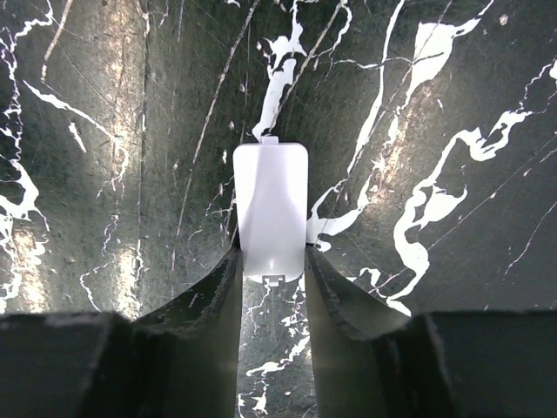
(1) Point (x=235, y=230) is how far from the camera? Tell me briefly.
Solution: The distance from the camera to point (x=235, y=230) is 14.4 centimeters.
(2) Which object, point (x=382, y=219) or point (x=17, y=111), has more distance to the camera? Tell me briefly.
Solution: Between point (x=382, y=219) and point (x=17, y=111), the more distant from the lens is point (x=382, y=219).
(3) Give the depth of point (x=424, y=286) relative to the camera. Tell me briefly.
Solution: Point (x=424, y=286) sits 16.8 centimeters from the camera.
